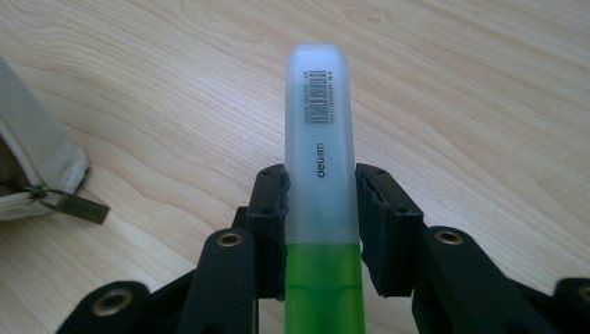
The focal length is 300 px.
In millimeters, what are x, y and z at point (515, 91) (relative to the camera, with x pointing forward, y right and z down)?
(193, 142, -49)

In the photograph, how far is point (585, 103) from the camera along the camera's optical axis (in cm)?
18.9

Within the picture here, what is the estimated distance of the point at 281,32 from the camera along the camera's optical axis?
213 millimetres

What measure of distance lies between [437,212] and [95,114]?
206mm

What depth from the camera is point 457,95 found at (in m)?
0.191

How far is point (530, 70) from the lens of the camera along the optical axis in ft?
0.656

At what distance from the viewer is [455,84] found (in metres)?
0.195

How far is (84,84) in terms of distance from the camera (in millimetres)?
193

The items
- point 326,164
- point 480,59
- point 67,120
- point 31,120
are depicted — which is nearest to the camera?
point 326,164

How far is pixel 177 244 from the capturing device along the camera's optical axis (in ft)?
0.495

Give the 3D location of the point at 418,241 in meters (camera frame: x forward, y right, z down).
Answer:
(0.071, 0.029, 0.018)

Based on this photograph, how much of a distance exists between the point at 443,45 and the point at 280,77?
0.116 m

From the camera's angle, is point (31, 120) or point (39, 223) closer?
point (31, 120)

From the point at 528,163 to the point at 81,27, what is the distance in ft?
1.004

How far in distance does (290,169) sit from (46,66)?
206mm

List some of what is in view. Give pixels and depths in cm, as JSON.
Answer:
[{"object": "green highlighter", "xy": [320, 181], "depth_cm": 9.0}]

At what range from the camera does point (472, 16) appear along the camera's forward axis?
221 millimetres

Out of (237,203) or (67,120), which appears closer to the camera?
(237,203)
